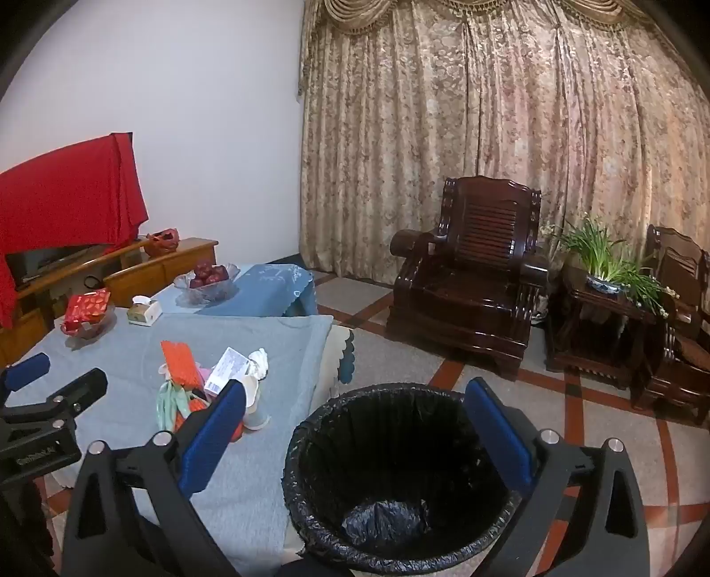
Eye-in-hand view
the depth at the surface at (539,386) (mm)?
Roughly 1129mm from the viewpoint.

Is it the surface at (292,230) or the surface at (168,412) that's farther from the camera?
The surface at (292,230), it's more distant.

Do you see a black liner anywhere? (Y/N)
Y

